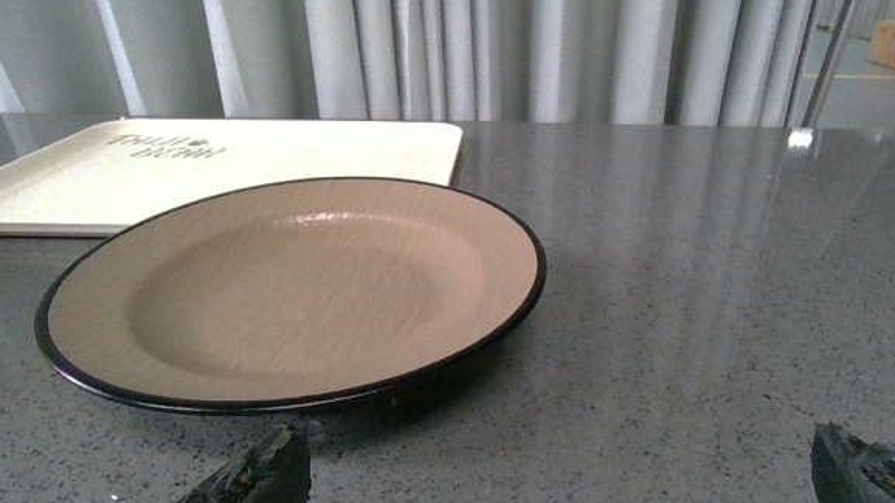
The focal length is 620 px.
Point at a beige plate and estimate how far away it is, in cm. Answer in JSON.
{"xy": [297, 287], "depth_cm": 33.1}
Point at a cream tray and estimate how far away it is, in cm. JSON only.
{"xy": [234, 162], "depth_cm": 56.9}
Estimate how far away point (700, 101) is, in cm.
71.1
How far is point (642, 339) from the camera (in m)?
0.328
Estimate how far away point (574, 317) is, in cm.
34.5
